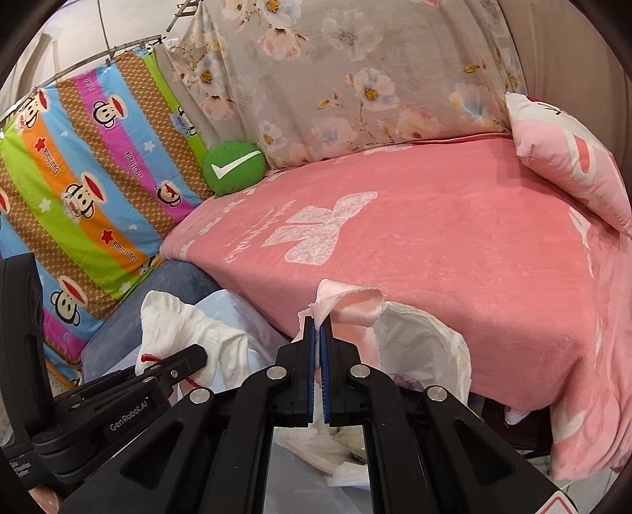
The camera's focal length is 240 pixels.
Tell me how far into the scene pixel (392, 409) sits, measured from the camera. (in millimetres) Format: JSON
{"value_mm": 62}
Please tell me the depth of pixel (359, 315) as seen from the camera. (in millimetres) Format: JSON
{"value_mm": 125}
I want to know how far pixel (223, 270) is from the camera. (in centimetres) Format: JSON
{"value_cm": 63.2}
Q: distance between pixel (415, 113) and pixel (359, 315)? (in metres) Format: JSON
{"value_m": 0.831}
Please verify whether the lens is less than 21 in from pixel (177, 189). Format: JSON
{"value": false}
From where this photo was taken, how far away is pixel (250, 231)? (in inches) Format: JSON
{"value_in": 27.4}
